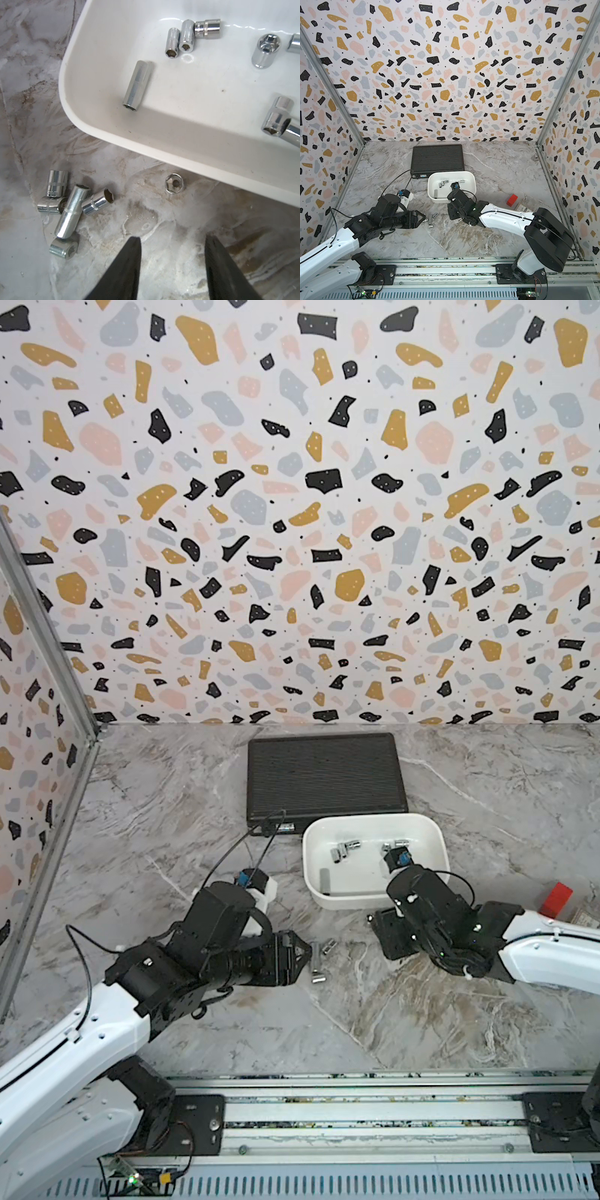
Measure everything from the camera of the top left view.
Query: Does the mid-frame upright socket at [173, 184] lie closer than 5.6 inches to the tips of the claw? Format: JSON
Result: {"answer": true}
